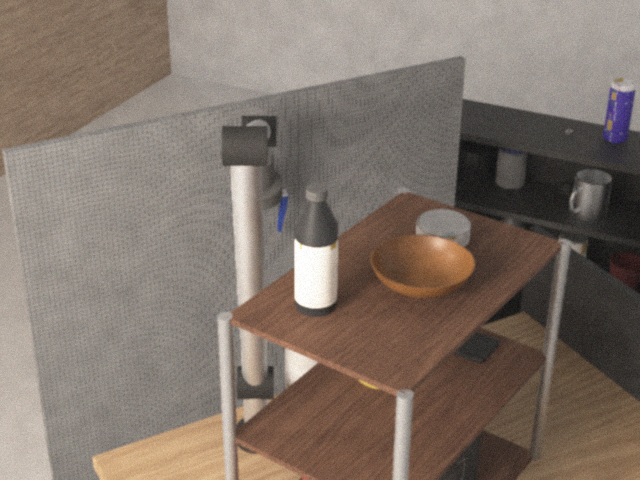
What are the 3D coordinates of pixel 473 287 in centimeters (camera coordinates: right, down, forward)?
(22.8, 7.0, 162.4)

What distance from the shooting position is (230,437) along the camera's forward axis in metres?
1.65

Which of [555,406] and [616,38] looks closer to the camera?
[555,406]

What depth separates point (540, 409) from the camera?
1898mm

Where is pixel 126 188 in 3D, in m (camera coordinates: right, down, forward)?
(-0.370, -0.098, 2.095)

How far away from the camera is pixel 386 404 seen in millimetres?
1729

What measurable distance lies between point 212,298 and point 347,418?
2.270ft

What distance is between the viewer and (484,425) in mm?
1691

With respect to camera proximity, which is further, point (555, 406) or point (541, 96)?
point (541, 96)

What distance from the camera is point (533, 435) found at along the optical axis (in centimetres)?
193.3

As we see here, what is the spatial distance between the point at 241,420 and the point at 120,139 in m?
0.57

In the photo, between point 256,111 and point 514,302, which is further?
point 514,302

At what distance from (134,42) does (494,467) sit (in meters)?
3.91

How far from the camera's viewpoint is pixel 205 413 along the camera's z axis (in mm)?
2453

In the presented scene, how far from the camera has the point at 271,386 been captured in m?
1.90

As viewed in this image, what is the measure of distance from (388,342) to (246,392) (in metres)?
0.47

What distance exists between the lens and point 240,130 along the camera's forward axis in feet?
5.09
